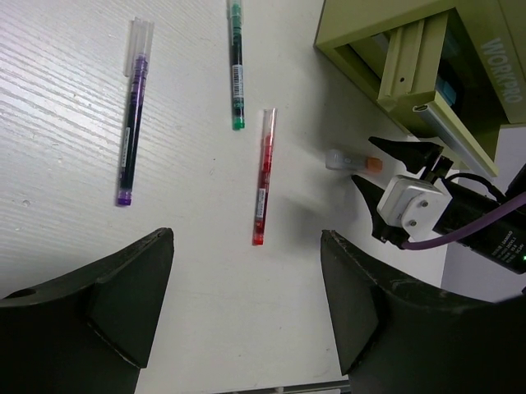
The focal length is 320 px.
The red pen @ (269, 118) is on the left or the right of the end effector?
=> Right
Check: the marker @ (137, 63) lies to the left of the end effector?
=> Yep
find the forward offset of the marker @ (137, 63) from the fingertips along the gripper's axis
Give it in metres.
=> About 0.15 metres
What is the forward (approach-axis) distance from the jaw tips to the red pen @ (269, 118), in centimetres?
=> About 20 centimetres
